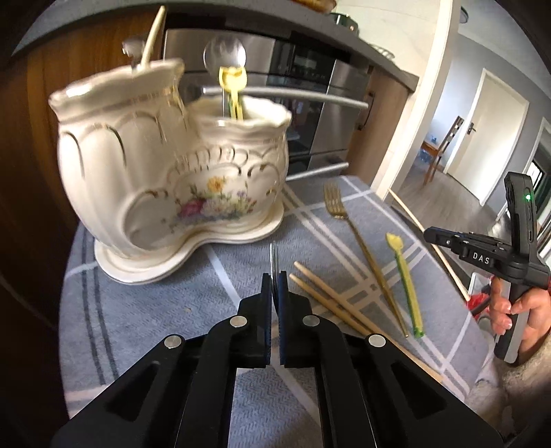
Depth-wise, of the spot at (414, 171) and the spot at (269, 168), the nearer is the spot at (269, 168).
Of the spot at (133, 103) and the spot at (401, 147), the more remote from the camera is the spot at (401, 147).
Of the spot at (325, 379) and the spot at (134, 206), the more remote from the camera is the spot at (134, 206).
